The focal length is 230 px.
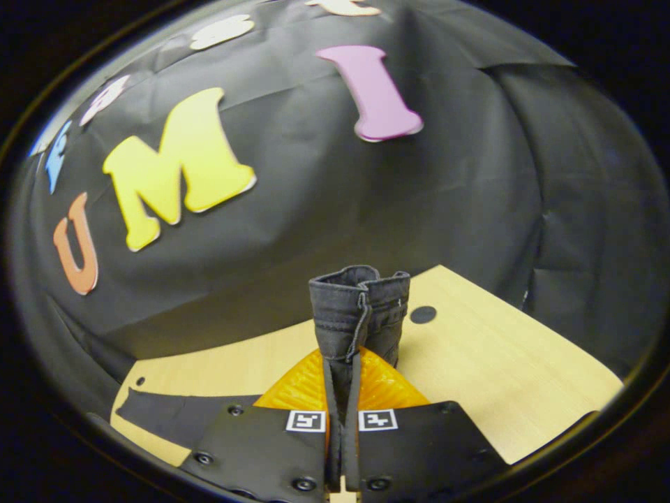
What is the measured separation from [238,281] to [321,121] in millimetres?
369

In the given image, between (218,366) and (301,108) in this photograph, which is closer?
(301,108)

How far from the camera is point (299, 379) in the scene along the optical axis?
9.7 cm

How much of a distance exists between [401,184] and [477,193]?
0.667ft

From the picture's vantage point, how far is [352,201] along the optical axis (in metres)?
0.390

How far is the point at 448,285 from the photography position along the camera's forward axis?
1.349 feet

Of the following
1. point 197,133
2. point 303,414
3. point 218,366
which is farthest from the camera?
point 218,366

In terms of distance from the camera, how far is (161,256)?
35.3cm

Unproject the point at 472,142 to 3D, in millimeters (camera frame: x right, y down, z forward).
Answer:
(301, -278, 374)

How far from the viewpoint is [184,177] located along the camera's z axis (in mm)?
327

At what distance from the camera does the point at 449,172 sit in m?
0.395

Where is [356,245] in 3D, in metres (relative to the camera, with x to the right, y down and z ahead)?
(0.042, -0.013, 0.424)

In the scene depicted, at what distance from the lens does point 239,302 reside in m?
0.425

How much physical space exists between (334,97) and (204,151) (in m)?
0.255

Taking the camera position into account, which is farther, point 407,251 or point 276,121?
point 407,251

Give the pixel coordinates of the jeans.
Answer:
(357, 307)

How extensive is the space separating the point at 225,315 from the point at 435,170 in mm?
556

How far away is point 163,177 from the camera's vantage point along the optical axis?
320 mm
